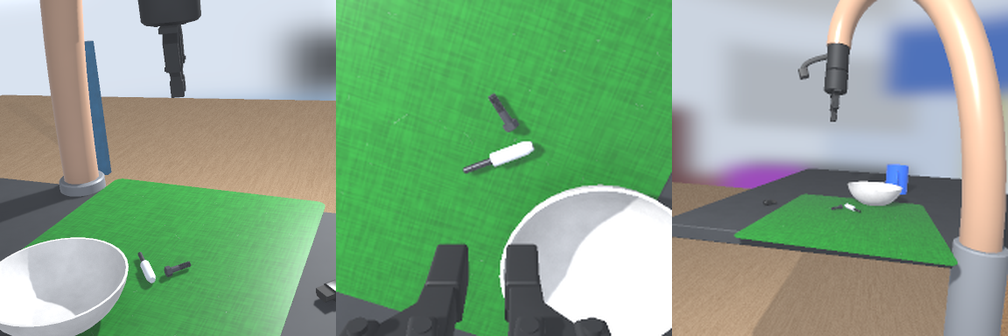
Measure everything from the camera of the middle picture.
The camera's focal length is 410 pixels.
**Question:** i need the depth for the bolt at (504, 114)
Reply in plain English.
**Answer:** Estimated at 361 millimeters.

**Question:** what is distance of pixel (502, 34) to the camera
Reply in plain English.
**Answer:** It's about 342 millimeters away.

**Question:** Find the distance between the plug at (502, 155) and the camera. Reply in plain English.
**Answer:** Looks like 375 millimeters.

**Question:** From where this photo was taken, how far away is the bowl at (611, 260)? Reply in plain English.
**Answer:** The bowl at (611, 260) sits about 421 millimeters away.

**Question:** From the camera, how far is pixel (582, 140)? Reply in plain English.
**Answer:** That's 375 millimeters.

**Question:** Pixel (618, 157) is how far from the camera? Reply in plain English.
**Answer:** It's 379 millimeters away.

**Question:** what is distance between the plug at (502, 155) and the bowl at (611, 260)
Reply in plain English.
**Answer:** The distance is about 160 millimeters.

